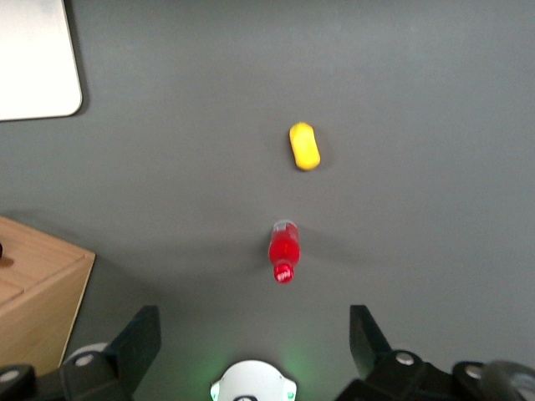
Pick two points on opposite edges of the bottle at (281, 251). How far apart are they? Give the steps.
True span ≈ 5.0 cm
Opposite edges: (268, 251), (299, 251)
Span in the image = 299 - 268 = 31 px
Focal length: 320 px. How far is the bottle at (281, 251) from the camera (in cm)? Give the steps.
Distance from the camera = focal length · true span / span in the image = 320 · 5.0 / 31 = 51.6 cm
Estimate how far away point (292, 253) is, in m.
0.503
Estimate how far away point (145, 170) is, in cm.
61.6
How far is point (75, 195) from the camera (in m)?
0.631
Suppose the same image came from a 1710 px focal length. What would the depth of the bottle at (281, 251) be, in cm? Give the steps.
Distance from the camera = focal length · true span / span in the image = 1710 · 5.0 / 31 = 275.8 cm
